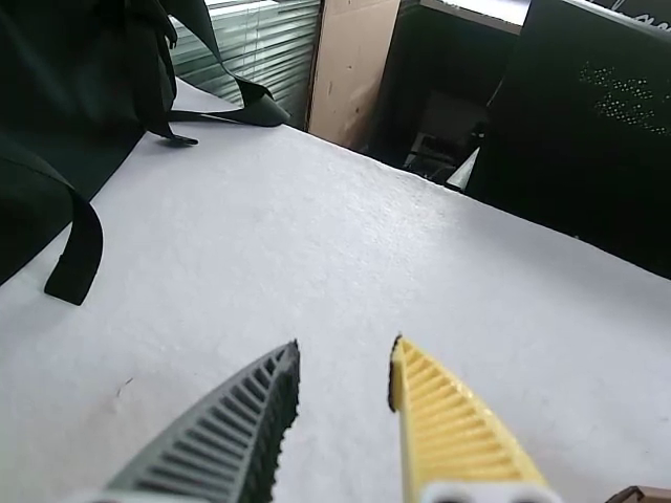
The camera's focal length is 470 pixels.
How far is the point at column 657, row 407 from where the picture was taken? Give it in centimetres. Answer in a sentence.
In this image, the depth of the point at column 657, row 407 is roughly 31.5 centimetres.

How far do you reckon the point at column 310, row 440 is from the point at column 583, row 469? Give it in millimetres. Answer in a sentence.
As the crow flies, the point at column 310, row 440 to the point at column 583, row 469 is 157 millimetres.

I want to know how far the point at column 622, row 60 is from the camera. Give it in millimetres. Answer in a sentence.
Seen from the camera, the point at column 622, row 60 lies at a depth of 420 millimetres.

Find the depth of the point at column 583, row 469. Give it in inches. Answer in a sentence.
The distance from the camera to the point at column 583, row 469 is 10.6 inches.

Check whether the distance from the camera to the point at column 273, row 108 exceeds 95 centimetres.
no

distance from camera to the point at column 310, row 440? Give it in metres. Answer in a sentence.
The point at column 310, row 440 has a depth from the camera of 0.255 metres.

